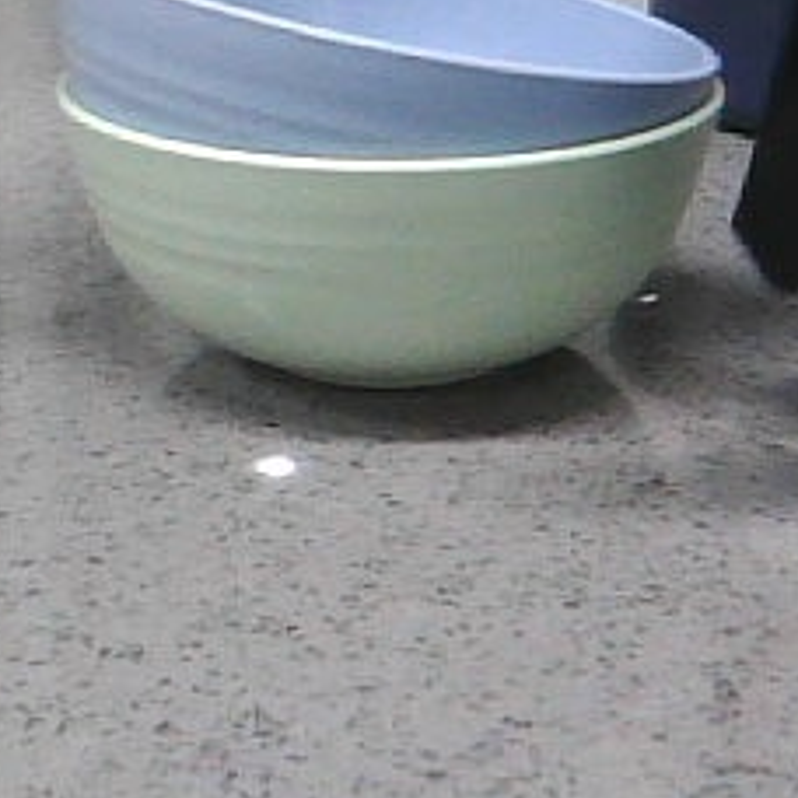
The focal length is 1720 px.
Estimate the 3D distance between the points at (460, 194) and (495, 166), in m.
0.008
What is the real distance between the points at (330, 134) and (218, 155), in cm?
2.1
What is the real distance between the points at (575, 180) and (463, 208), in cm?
2.1
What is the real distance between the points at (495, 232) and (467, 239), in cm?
0.5
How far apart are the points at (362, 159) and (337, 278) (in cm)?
2.3
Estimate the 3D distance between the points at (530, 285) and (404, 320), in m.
0.023
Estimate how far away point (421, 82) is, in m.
0.283
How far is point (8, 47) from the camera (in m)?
0.767
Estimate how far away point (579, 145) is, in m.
0.297
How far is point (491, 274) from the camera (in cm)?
30.4
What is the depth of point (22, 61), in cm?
77.2
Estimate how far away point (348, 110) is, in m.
0.286
